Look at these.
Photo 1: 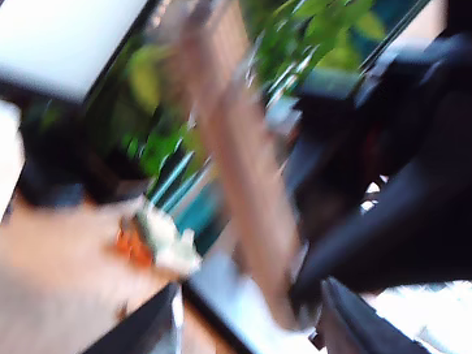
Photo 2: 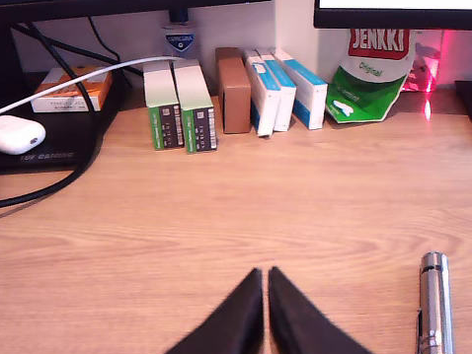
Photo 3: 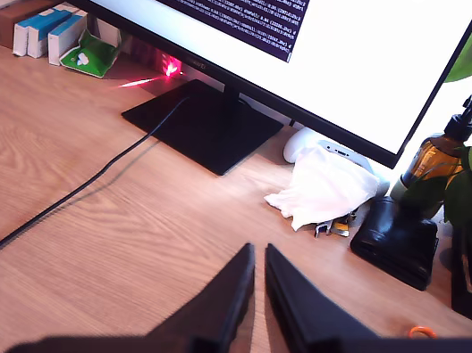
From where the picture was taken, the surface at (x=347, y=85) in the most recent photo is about 430 millimetres away.
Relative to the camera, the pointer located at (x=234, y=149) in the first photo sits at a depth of 126 millimetres.
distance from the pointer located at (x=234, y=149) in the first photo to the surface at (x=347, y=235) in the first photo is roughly 57 millimetres
